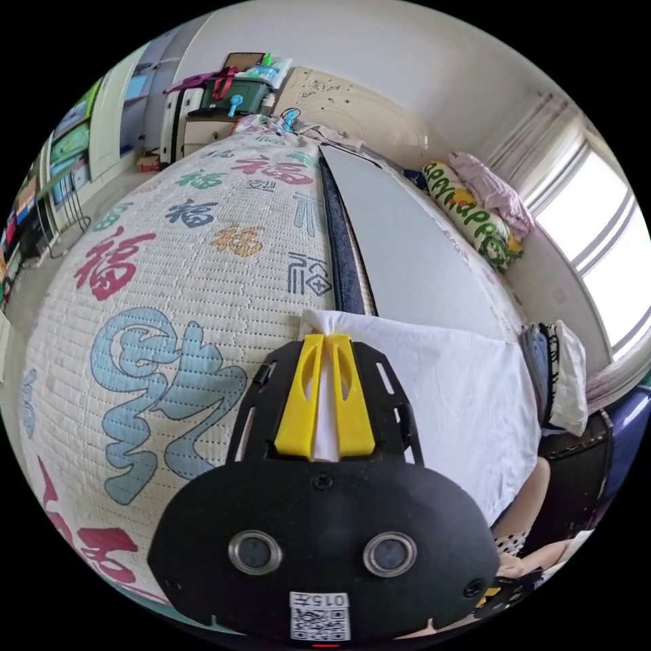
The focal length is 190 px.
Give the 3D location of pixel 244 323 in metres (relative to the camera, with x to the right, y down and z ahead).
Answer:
(-0.112, -0.013, 0.243)

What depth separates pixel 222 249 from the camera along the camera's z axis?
278 millimetres

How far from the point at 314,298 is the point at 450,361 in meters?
0.265

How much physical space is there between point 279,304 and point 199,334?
119 mm

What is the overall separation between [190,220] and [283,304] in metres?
0.277

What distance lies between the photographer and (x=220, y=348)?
0.217m

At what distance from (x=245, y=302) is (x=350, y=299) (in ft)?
0.551

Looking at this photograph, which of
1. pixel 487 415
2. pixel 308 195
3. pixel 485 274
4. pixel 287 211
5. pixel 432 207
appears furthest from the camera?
pixel 432 207

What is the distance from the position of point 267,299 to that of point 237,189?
1.231ft

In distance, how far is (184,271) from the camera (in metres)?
0.237

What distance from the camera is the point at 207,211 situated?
308mm

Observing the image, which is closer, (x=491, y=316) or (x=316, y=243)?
(x=316, y=243)

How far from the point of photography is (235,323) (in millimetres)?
239

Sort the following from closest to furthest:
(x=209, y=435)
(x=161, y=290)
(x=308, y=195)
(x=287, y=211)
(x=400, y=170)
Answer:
(x=209, y=435), (x=161, y=290), (x=287, y=211), (x=308, y=195), (x=400, y=170)

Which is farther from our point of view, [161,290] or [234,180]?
[234,180]

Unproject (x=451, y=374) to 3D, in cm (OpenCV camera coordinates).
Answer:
(22.0, 7.3, 29.1)

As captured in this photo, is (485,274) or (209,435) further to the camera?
(485,274)

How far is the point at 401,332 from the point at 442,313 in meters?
0.205

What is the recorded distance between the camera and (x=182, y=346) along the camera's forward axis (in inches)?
7.79

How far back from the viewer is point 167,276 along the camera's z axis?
0.729 feet

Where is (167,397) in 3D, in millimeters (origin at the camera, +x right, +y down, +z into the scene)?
(-185, 74, 166)

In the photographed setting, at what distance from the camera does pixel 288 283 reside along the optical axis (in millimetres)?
296

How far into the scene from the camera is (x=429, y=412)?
0.249 metres
